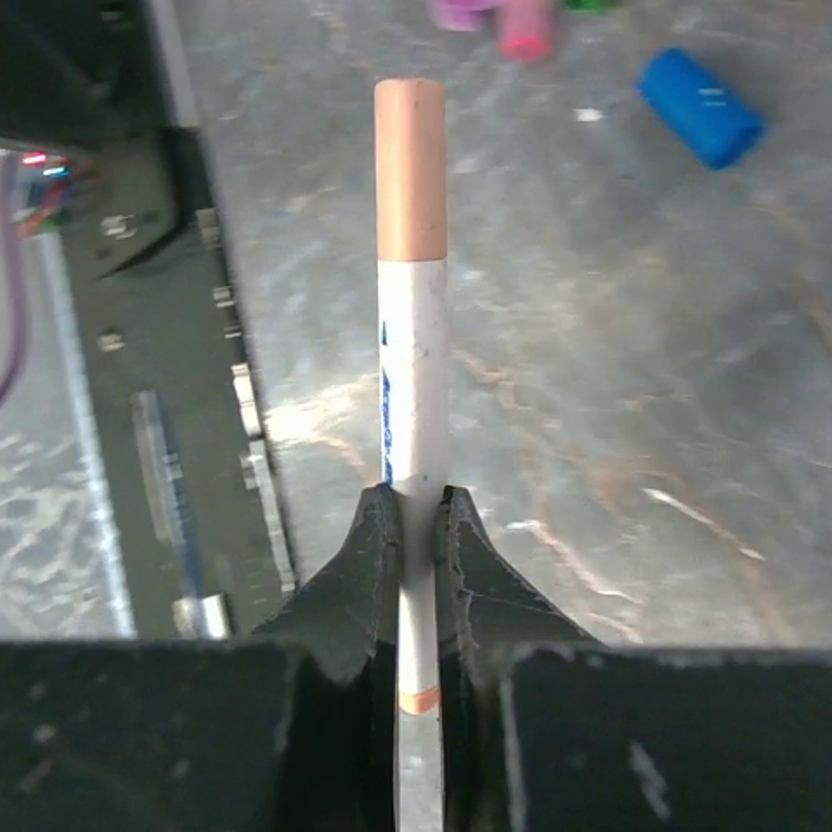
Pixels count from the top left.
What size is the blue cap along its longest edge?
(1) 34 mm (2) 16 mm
1
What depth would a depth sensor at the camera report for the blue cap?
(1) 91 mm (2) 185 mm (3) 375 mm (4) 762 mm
2
